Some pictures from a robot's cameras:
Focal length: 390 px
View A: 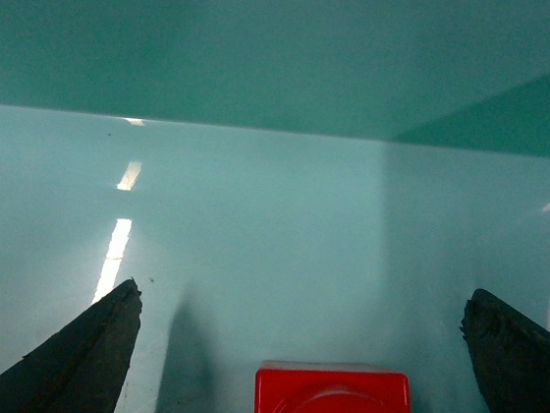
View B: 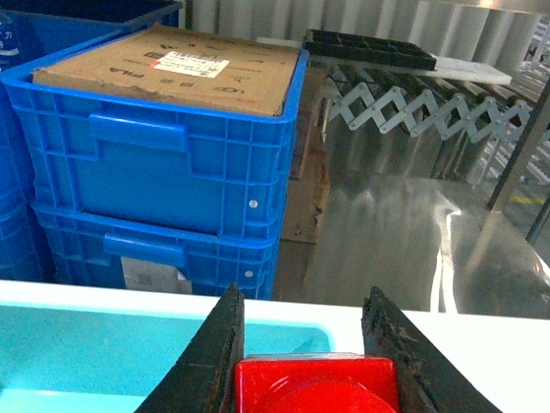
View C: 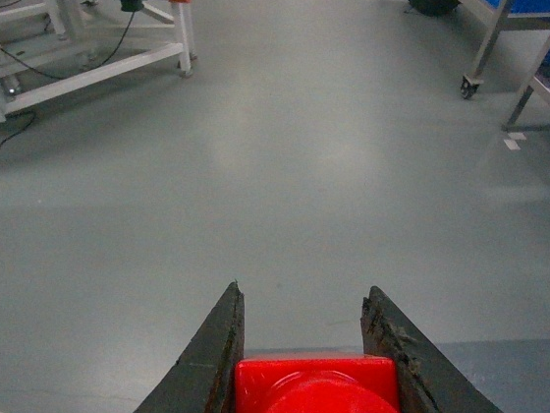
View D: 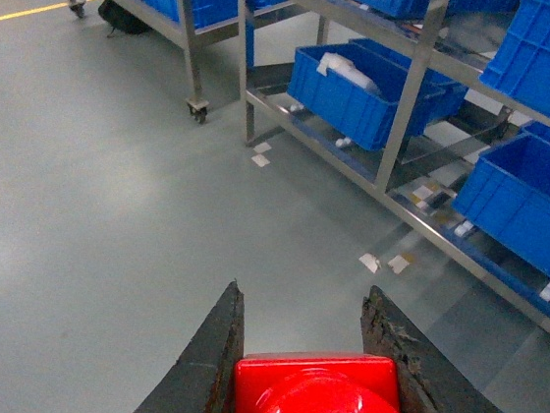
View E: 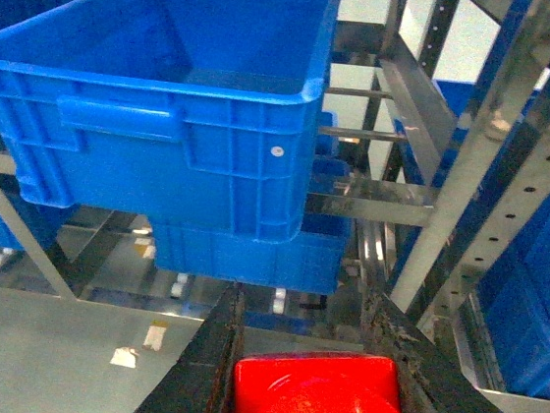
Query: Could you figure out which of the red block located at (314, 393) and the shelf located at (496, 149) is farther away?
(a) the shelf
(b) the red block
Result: a
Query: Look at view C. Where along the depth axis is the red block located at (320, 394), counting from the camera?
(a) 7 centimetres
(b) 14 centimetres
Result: a
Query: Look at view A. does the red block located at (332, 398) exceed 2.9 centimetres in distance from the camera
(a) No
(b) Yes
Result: b
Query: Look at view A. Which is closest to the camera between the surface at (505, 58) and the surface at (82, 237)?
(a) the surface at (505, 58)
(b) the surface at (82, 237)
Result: a
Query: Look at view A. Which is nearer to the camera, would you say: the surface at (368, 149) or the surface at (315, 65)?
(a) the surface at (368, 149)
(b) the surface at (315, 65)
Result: b
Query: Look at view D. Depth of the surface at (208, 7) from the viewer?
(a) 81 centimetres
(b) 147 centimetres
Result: b
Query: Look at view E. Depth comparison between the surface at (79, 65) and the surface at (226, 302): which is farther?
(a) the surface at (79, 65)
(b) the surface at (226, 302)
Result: a
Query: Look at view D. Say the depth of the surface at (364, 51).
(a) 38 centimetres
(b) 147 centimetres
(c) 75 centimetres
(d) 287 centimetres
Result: b
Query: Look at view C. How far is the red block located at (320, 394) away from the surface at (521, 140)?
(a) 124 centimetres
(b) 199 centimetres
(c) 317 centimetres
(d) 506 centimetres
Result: b
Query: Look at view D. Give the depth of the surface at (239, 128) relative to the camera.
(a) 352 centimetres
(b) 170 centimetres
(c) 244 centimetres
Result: b
